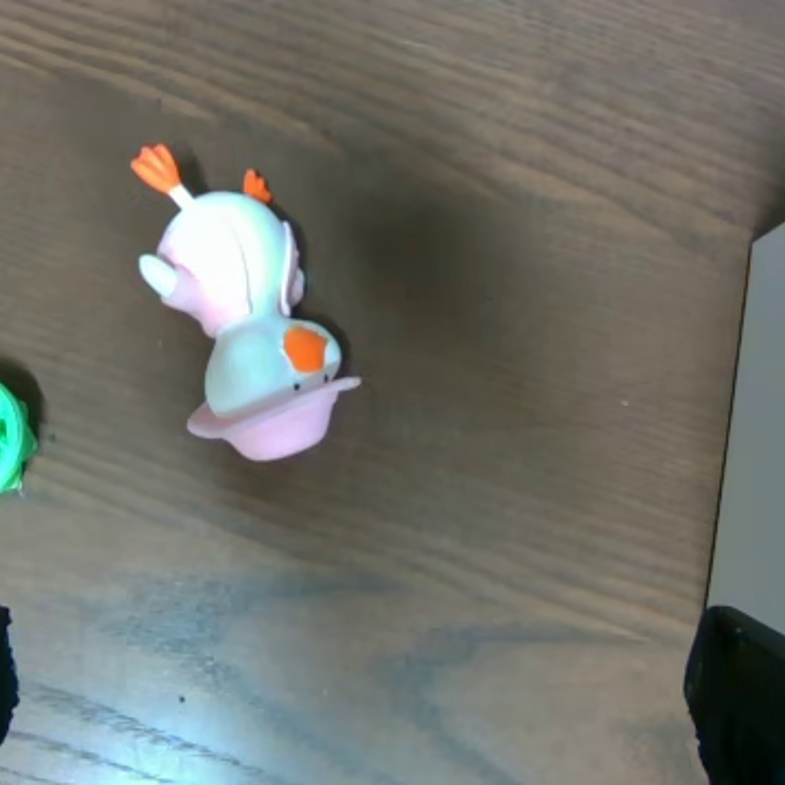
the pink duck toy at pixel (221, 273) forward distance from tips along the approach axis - 18.2 centimeters
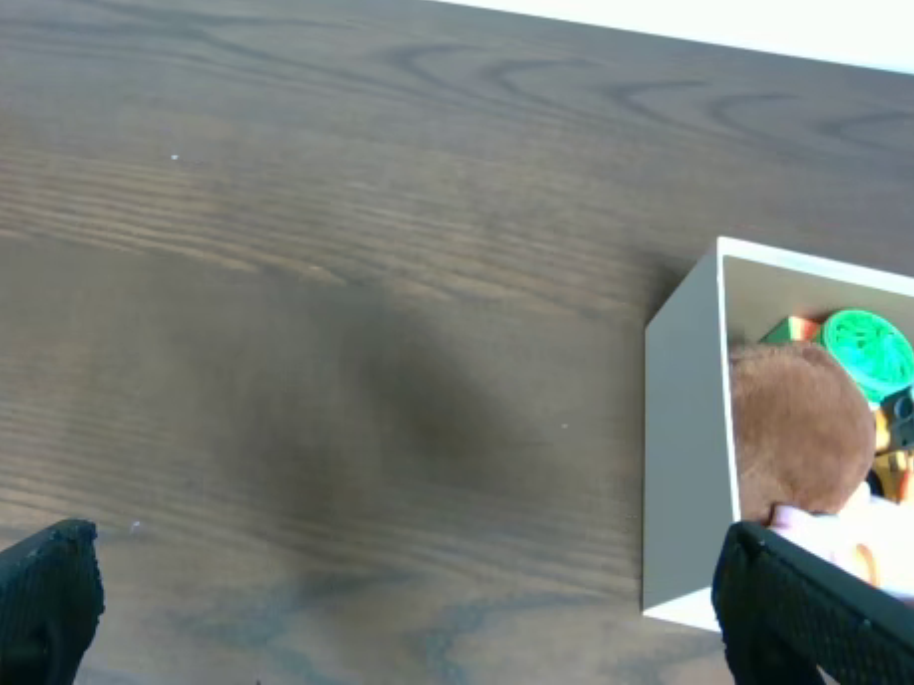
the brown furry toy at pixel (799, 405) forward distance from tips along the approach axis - 19.2 centimeters
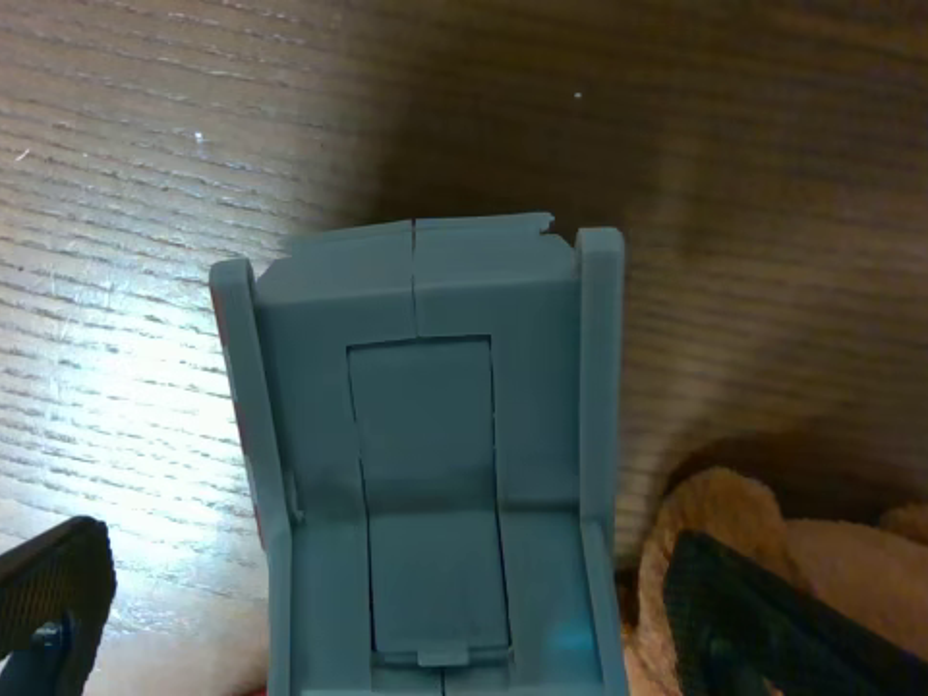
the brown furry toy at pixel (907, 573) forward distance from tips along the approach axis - 1.7 centimeters
